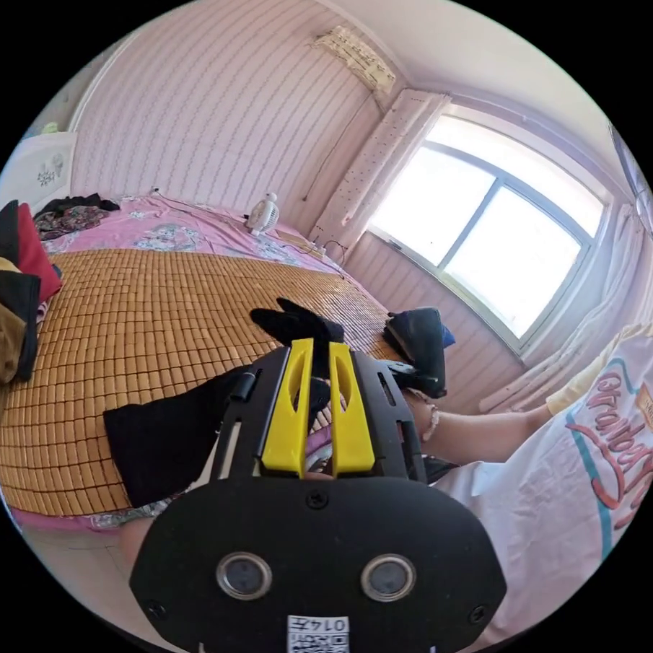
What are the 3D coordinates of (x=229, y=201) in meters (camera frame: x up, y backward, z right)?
(1.205, -1.603, -0.921)

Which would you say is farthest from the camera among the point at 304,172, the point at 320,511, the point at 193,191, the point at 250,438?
the point at 304,172

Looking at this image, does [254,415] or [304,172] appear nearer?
[254,415]

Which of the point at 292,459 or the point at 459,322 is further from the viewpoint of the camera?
the point at 459,322

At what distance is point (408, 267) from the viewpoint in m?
1.77

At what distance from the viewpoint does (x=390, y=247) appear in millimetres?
1876

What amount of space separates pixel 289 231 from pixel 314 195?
2.245 ft

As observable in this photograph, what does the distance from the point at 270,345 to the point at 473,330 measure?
160.4 centimetres

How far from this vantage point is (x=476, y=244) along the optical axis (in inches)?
56.48

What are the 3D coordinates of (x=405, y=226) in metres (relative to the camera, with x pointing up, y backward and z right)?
(1.026, -1.854, 0.810)

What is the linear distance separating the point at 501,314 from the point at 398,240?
4.004 feet

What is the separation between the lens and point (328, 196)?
2.17 metres

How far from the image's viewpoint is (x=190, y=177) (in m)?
1.22

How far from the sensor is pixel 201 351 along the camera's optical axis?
0.42 metres

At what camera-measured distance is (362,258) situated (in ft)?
6.83

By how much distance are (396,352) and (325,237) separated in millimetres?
1796

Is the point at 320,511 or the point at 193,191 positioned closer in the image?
the point at 320,511

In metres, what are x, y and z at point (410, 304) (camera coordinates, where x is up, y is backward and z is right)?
(0.212, -1.765, 0.774)

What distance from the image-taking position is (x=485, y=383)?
51.82 inches

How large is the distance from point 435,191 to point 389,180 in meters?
0.47

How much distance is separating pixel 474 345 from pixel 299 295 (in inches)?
57.09

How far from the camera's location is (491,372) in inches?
50.88

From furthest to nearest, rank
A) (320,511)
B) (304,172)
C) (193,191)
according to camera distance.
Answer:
(304,172) > (193,191) > (320,511)
